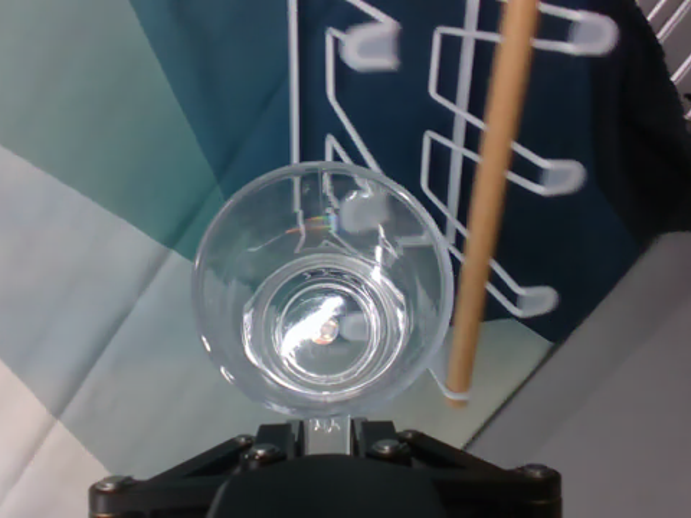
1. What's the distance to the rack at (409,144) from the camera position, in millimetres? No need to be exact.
Approximately 493 millimeters.
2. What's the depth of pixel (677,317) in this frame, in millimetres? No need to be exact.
Approximately 731 millimeters.
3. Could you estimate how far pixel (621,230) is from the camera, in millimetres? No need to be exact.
Approximately 599 millimeters.
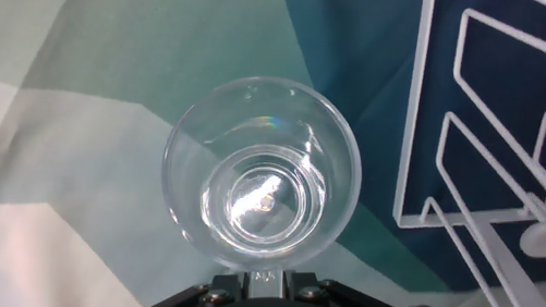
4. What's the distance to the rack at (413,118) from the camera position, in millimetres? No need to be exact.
Approximately 361 millimeters.
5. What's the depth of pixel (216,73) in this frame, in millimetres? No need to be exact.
Approximately 331 millimeters.
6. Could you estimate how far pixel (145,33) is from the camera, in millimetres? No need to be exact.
Approximately 314 millimeters.
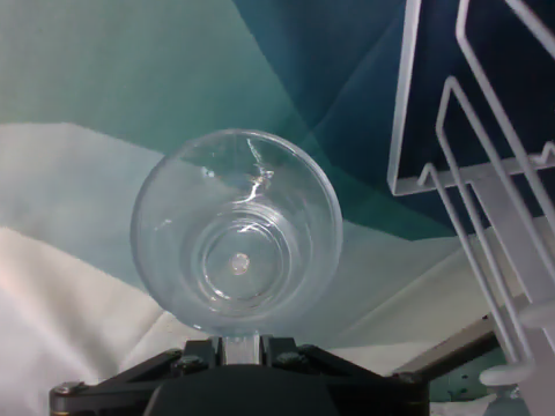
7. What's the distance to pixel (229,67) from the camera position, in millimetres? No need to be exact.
Approximately 282 millimeters.
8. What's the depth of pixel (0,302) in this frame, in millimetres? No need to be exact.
Approximately 420 millimeters.
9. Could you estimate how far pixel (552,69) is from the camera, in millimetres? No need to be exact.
Approximately 323 millimeters.
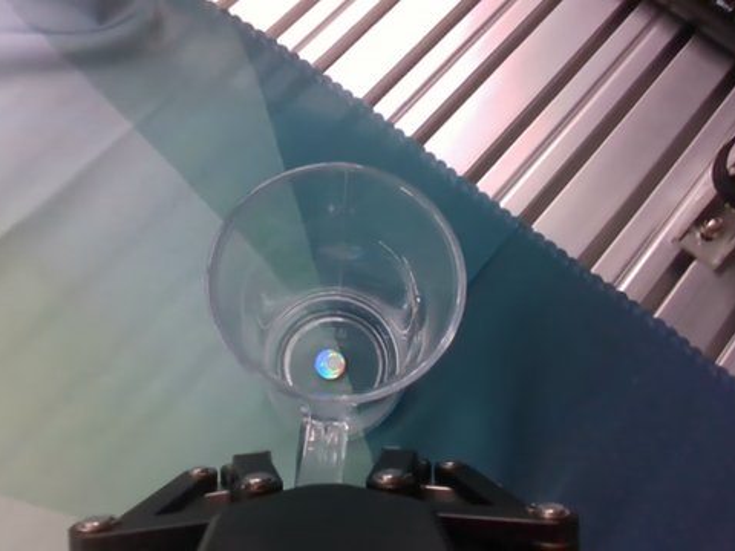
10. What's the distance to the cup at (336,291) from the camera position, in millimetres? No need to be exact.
Approximately 358 millimeters.
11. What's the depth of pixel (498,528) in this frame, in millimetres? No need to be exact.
Approximately 122 millimeters.
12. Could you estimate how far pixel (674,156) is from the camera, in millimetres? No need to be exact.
Approximately 421 millimeters.
